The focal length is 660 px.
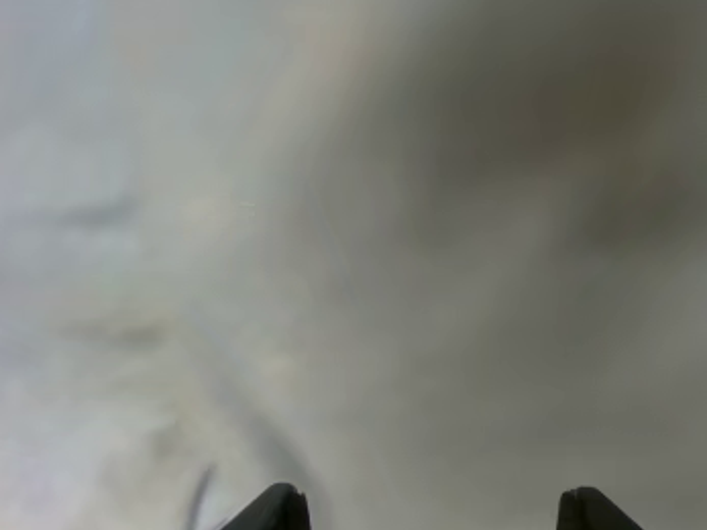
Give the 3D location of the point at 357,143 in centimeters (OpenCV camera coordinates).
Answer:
(0.2, -2.8, 15.5)

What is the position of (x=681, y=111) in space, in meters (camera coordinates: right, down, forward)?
(0.069, -0.032, 0.132)

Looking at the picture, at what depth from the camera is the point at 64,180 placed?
181 mm

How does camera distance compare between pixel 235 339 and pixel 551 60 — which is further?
pixel 235 339

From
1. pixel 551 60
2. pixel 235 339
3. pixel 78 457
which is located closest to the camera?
pixel 551 60

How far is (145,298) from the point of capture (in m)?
0.186

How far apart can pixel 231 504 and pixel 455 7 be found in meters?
0.152

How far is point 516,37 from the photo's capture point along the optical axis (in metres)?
0.138

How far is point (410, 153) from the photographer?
0.500 ft

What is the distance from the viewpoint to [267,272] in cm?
17.3

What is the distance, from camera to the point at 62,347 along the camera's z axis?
0.200 meters

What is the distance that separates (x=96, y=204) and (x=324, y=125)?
67mm

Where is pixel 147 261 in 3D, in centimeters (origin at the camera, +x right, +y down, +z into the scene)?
(-5.3, -0.1, 18.2)

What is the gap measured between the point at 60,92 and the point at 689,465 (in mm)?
182

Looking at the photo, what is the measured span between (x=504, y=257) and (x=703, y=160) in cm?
4.8

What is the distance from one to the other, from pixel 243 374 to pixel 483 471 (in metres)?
0.070

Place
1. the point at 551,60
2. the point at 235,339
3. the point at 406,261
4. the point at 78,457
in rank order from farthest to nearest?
the point at 78,457
the point at 235,339
the point at 406,261
the point at 551,60

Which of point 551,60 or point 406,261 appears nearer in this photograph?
point 551,60

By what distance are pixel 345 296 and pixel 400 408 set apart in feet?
0.111

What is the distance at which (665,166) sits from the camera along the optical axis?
0.137m

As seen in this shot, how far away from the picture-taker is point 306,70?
153 millimetres

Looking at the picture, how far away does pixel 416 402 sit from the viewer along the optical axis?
17.3 cm

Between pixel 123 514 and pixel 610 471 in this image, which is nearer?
pixel 610 471
